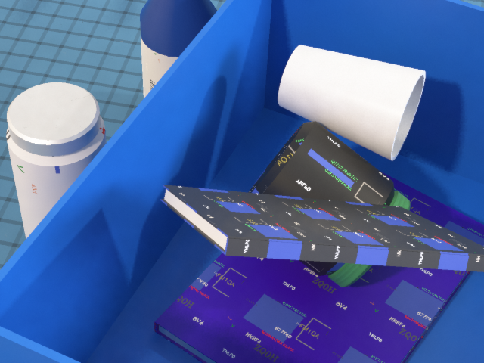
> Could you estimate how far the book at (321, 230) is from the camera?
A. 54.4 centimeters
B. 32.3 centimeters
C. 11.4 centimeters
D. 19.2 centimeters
A. 54.4 centimeters
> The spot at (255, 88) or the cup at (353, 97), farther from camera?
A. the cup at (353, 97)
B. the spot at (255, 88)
B. the spot at (255, 88)
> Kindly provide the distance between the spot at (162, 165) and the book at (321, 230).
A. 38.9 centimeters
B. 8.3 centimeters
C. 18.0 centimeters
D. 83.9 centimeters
C. 18.0 centimeters
